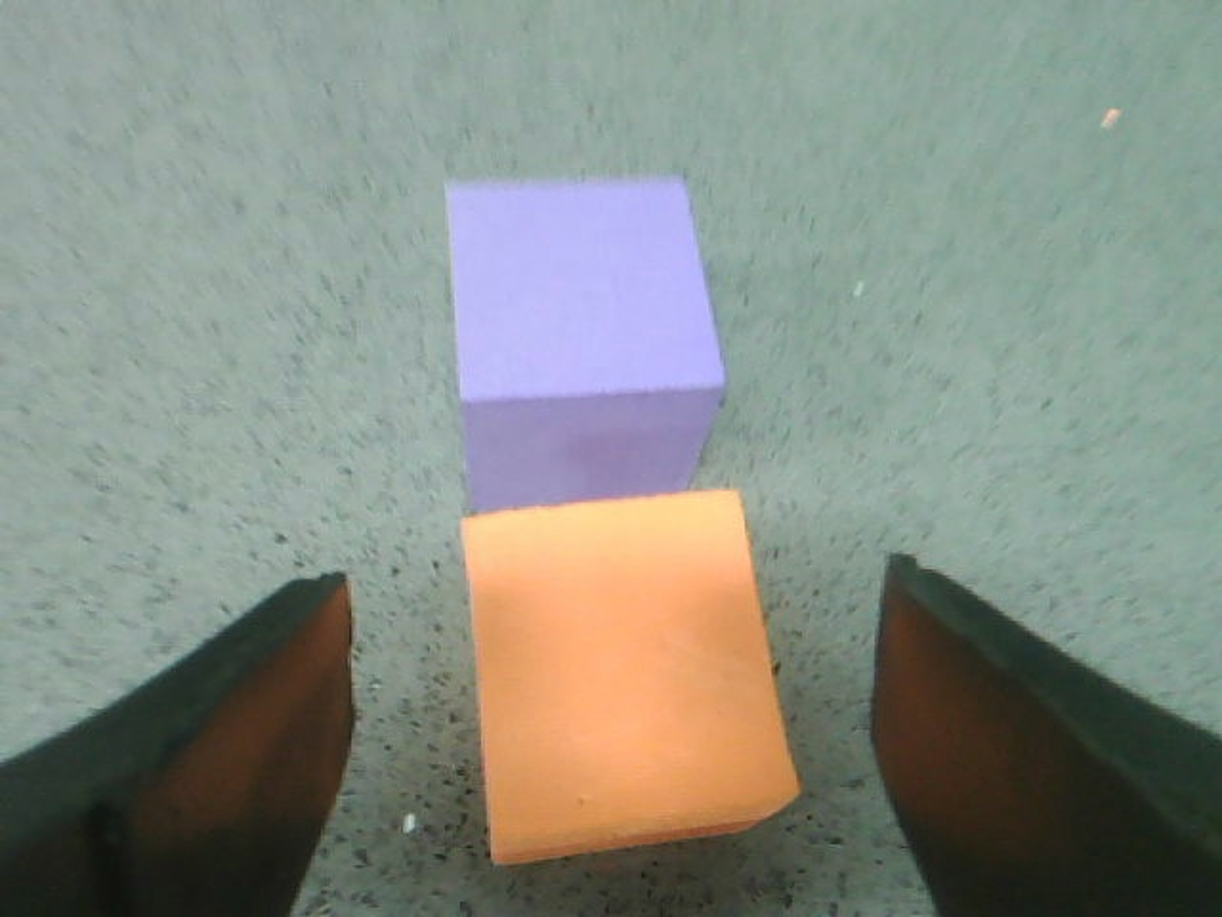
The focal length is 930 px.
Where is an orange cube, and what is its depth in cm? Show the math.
Pixel: (634, 725)
Opposite edges: (611, 501), (647, 843)
Size in the image = sqrt((647 - 611)^2 + (843 - 501)^2) = 344 px
Actual size: about 6.5 cm
Depth = focal length * actual size / size in the image = 930 * 6.5 / 344 = 17.6 cm
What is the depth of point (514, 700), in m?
0.175
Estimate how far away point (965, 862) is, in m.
0.092
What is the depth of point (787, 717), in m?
0.238
